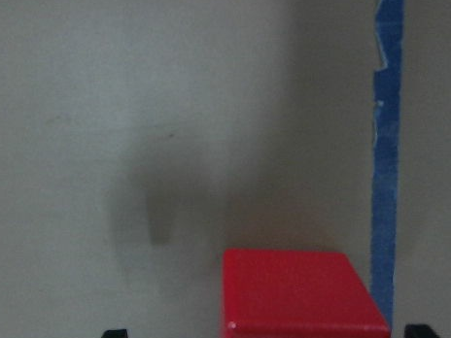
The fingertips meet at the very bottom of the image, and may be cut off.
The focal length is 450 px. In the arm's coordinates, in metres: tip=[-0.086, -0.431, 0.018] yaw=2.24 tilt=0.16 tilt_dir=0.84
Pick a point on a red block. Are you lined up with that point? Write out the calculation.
Red block: at (306, 333)
Spot straight below the gripper: (263, 337)
Gap right in the image ≈ 0.011 m
Gap up in the image ≈ 0.017 m
Image right, in the arm's axes = (cos(yaw), sin(yaw)) = (cos(2.24), sin(2.24)) = (-0.620, 0.784)
Image up, in the arm's axes = (-sin(yaw), cos(yaw)) = (-0.784, -0.620)
Move = gap right × image right + gap up × image up = 0.011 × (-0.620, 0.784) + 0.017 × (-0.784, -0.620) = (-0.020, -0.002) m
Target = tip + move = (-0.086, -0.431) + (-0.020, -0.002) = (-0.106, -0.433) m
Length of the move = √((-0.020)² + (-0.002)²) = 0.02010 m
Lined up (within 0.02 m)? 0.02010 ≥ 0.02, so no
